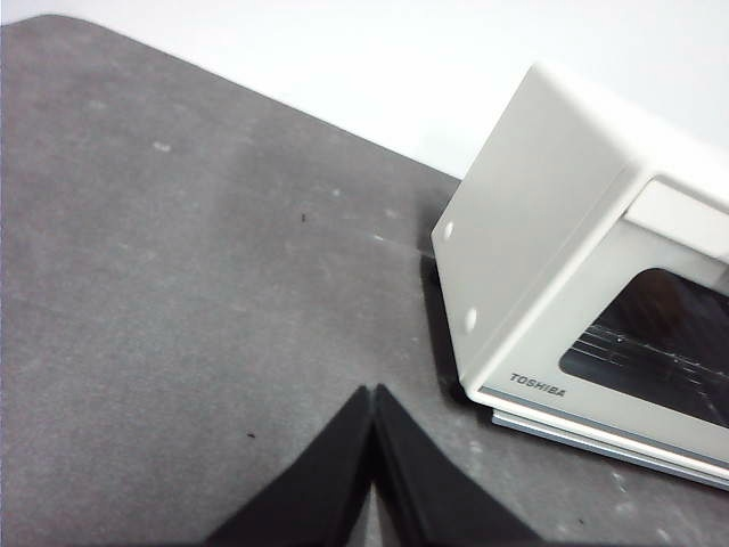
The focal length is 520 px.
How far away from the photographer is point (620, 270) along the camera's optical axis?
0.28 metres

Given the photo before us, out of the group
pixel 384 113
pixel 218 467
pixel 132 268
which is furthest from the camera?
pixel 384 113

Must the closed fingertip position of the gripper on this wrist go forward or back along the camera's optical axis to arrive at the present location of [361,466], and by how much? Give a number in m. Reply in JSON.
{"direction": "back", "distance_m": 0.024}

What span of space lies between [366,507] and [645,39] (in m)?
0.73

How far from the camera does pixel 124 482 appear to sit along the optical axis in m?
0.24

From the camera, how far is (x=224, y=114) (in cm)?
59.7

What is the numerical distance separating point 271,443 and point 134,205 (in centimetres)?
22.3

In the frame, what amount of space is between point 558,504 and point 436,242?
0.23 m

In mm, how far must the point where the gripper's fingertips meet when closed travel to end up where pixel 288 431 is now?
188

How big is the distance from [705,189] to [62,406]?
327 mm

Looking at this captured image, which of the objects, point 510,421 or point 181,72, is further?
point 181,72

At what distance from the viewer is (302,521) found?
0.07m

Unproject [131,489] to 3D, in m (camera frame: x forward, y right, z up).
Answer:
(0.235, -0.109, -0.097)

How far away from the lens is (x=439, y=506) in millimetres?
71

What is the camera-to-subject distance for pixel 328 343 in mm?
366

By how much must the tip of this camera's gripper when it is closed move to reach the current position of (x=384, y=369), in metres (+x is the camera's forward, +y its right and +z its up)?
(0.245, 0.007, -0.039)

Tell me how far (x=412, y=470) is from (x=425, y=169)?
26.82 inches

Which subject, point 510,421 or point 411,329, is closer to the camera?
point 510,421

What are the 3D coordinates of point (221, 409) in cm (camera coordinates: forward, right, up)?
(28.6, -8.4, -7.5)

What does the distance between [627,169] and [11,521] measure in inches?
12.34

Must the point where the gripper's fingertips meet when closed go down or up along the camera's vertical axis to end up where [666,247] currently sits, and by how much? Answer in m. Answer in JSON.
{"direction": "up", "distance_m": 0.043}

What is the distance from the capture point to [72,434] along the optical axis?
24.3cm

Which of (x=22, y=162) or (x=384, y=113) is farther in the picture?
(x=384, y=113)

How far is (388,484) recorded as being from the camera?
0.09 meters

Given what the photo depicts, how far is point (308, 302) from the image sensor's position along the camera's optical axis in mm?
392

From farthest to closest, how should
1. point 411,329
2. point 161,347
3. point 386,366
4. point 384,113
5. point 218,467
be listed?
point 384,113 → point 411,329 → point 386,366 → point 161,347 → point 218,467

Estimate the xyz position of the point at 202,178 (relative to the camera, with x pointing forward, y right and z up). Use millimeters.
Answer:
(468, -154, 87)
